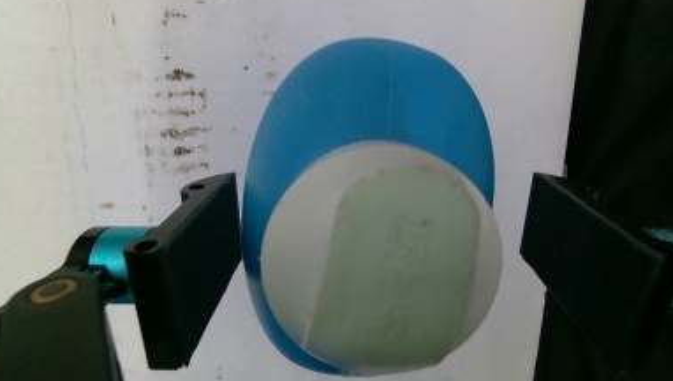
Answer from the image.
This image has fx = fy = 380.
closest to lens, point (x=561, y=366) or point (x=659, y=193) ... Point (x=659, y=193).
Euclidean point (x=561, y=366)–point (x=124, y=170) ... 35.9 cm.
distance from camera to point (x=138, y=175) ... 24.2 cm.
